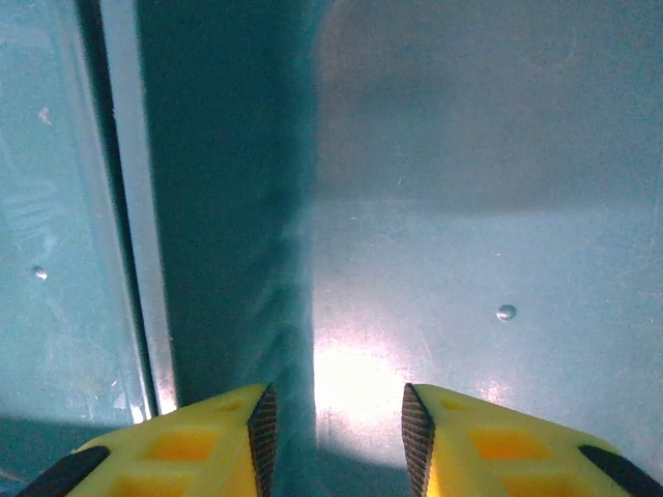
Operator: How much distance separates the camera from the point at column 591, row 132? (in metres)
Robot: about 0.112 m
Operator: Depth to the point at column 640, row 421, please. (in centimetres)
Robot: about 14.0 cm
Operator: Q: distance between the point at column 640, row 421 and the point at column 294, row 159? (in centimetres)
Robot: about 14.9 cm
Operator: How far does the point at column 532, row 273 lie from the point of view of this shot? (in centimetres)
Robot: about 12.8 cm
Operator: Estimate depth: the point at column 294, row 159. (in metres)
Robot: about 0.123 m
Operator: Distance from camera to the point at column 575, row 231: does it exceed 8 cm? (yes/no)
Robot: yes
